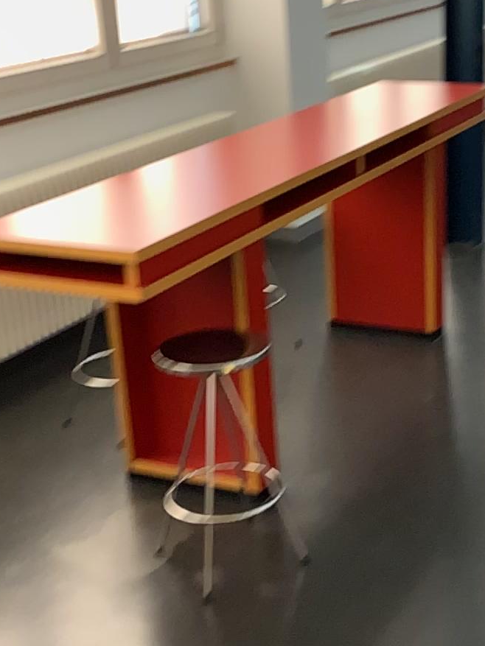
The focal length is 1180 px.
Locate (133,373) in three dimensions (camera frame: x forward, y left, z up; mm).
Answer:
(3383, 309, -144)

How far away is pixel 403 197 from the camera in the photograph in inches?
172

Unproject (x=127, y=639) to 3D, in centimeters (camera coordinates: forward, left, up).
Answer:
(275, 26, -73)

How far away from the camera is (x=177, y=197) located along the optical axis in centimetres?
306

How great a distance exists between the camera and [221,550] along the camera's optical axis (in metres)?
3.10

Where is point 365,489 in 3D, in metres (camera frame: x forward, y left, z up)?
(3.35, -0.35, -0.48)

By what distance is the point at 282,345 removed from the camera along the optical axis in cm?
448

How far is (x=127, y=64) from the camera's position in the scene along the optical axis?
503cm

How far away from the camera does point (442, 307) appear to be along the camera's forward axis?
4730 mm

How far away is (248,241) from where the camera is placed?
3159 millimetres

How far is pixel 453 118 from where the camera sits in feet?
14.1

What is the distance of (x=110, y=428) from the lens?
3.87m
